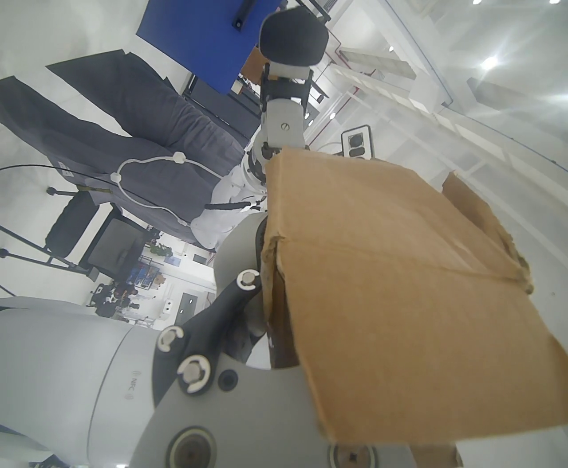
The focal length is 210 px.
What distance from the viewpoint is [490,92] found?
3.945m

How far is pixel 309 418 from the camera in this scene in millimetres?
51

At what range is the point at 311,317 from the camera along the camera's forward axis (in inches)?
2.50

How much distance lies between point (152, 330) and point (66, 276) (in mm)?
2809

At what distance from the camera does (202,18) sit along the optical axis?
42.4cm

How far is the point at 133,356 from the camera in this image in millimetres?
322

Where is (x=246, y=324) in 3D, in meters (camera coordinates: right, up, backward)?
(-0.012, -0.035, -0.083)

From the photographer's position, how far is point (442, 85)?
437.9cm

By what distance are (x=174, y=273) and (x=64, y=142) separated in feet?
15.401

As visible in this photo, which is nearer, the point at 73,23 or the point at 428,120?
the point at 73,23

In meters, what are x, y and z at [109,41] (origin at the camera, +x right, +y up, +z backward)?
(-0.258, 0.299, -0.298)

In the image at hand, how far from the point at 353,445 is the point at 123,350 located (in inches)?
15.70

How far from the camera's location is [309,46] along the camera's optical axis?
0.582 feet

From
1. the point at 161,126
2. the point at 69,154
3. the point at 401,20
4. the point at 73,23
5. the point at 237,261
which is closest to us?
the point at 237,261

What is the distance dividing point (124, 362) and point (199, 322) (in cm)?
35.2

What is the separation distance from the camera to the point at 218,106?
7.519ft

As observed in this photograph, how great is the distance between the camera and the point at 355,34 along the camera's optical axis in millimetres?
5323

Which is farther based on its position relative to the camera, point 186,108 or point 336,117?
point 336,117

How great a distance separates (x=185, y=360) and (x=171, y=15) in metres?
0.644

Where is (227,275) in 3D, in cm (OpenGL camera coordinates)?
(-2.4, -2.1, -10.6)

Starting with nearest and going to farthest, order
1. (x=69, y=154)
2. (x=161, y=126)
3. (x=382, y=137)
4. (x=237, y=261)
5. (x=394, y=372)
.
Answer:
(x=394, y=372) → (x=237, y=261) → (x=69, y=154) → (x=161, y=126) → (x=382, y=137)

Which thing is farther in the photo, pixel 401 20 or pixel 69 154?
pixel 401 20

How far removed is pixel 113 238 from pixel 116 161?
112.9cm
